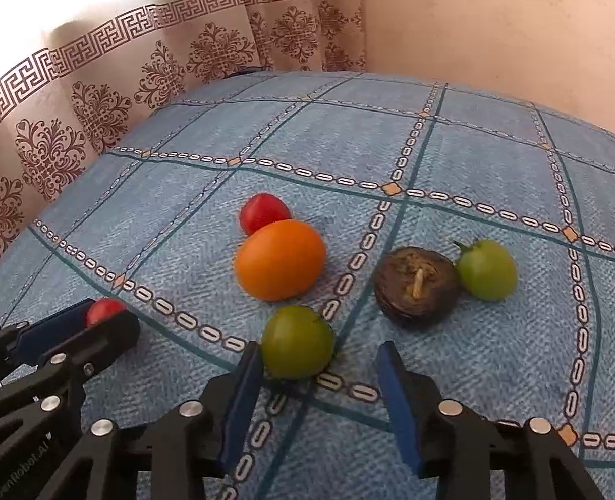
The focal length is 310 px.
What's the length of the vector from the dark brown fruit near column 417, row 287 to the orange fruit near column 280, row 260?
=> 5.9 cm
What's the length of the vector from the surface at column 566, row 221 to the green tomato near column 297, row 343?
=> 18.7 cm
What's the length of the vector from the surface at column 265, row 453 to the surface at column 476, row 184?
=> 19.9 cm
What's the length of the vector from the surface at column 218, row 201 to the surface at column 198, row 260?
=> 5.2 cm
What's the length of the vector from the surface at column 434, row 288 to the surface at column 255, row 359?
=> 7.5 cm
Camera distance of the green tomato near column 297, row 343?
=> 10.9 cm
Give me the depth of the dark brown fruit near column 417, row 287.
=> 11.7 cm
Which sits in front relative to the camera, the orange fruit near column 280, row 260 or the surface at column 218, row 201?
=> The orange fruit near column 280, row 260
